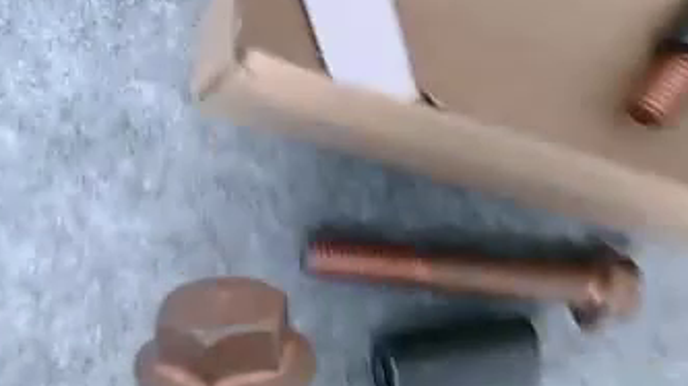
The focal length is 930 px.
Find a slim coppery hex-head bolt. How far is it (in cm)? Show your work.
Location: (602, 285)
Opposite edges: (322, 277), (640, 289)
Apparent size = √((640 - 322)² + (289 - 277)²) = 318 px
Real size ≈ 7.0 cm
Distance from the camera = focal length × real size / apparent size = 930 × 7.0 / 318 = 20.5 cm
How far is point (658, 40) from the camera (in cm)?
21.2
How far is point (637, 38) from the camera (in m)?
0.211
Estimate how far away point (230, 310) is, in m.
0.115
